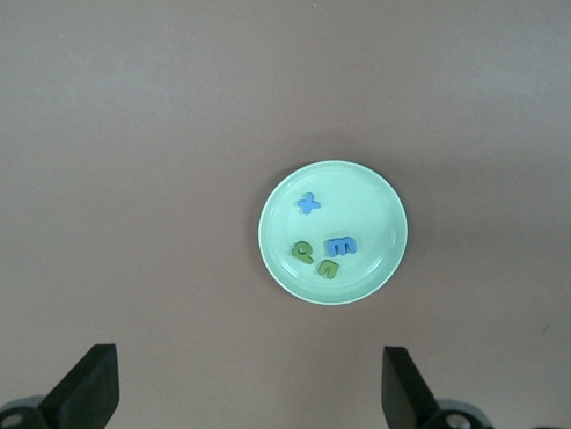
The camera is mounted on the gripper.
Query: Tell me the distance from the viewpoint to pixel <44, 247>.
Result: Around 0.626 meters
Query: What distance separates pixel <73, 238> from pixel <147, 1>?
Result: Around 0.334 meters
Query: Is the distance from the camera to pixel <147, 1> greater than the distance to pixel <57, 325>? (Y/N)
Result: N
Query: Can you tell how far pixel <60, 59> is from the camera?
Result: Around 0.572 meters
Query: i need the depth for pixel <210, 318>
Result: Around 0.656 meters
